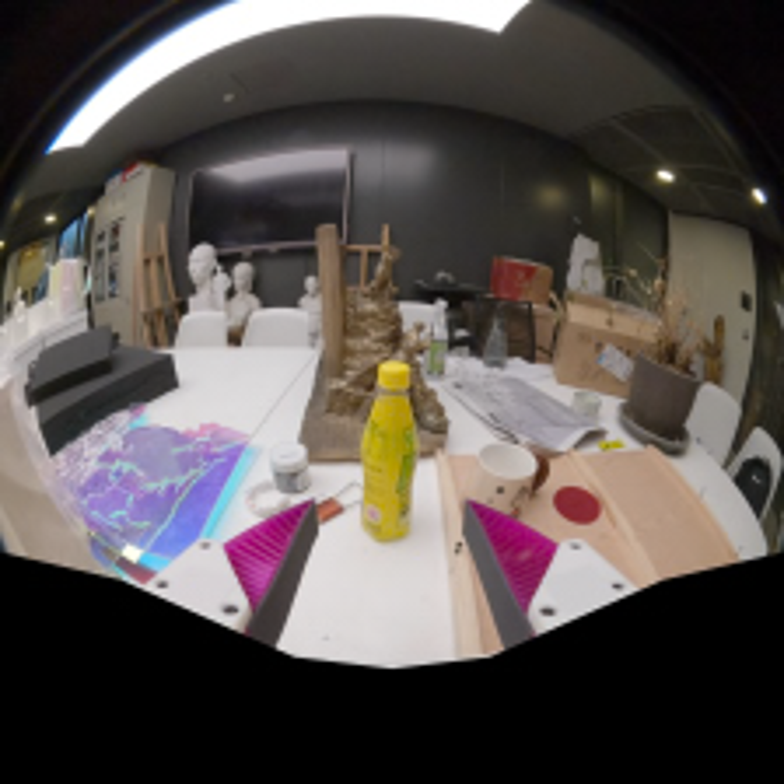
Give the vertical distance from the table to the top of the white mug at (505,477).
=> 3.8 inches.
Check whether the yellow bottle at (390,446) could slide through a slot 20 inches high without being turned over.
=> Yep.
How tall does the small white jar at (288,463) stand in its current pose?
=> 2.4 inches.
